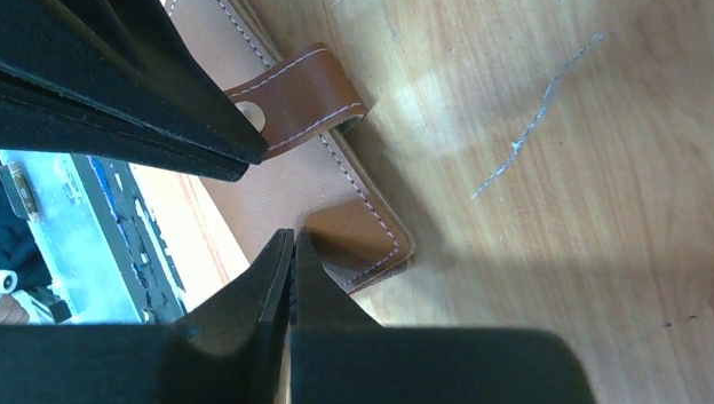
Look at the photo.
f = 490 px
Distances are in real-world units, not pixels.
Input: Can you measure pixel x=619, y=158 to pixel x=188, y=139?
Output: ~3.2 in
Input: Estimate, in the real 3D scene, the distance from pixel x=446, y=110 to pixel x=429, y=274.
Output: ~1.9 in
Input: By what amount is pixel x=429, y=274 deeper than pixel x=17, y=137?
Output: ~2.4 in
